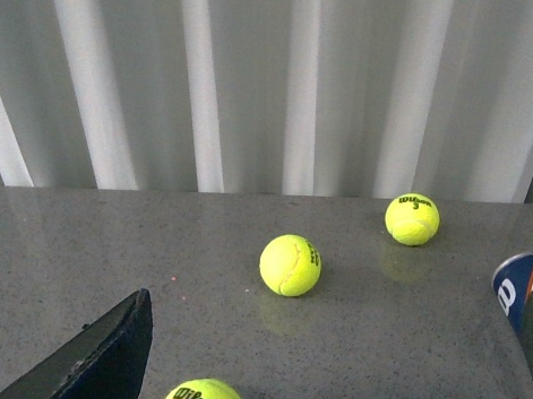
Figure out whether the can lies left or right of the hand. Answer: Right.
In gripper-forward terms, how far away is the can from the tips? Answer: Approx. 27.3 cm.
